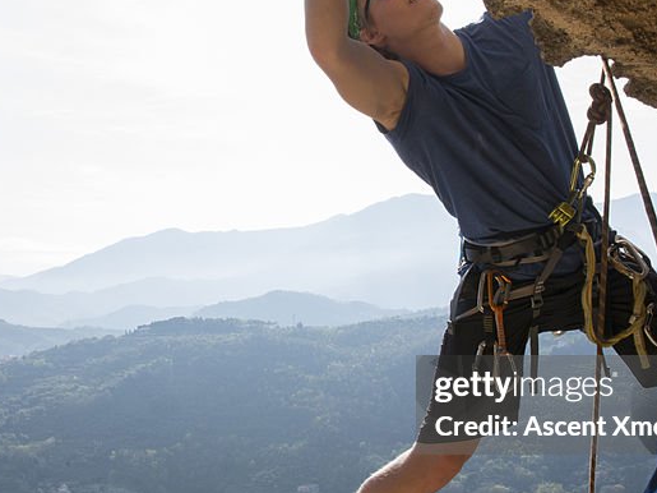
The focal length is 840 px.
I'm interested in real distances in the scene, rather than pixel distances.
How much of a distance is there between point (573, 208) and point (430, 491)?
1.21 meters

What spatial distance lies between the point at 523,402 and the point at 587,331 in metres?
0.49

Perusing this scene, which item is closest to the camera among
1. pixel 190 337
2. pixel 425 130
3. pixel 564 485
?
pixel 425 130

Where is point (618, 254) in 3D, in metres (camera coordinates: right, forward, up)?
(1.11, 3.27, -0.03)

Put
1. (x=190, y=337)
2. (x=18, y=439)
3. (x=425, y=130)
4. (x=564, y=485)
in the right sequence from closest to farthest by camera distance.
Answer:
1. (x=425, y=130)
2. (x=564, y=485)
3. (x=18, y=439)
4. (x=190, y=337)

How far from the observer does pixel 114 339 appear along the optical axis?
50.4 metres

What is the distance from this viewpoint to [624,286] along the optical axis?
325cm

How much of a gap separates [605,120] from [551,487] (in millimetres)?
21874

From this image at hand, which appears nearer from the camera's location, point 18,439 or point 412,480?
point 412,480

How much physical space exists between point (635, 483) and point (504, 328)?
833 inches

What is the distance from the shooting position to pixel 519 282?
3.25m

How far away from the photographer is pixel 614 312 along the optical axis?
10.6 feet

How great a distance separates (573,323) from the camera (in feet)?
11.2

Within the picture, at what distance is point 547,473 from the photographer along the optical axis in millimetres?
24468

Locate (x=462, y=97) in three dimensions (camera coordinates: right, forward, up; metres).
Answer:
(0.51, 3.22, 0.56)

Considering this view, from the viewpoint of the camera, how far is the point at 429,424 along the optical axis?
327 centimetres

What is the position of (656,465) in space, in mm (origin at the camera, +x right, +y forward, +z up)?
(536, 1394, -359)

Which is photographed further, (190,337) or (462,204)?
(190,337)

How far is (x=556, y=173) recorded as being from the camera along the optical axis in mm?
3241

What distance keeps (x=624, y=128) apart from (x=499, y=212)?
527 mm

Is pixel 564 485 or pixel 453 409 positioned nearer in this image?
pixel 453 409

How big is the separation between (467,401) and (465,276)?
1.64 feet

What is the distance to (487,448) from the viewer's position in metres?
4.72
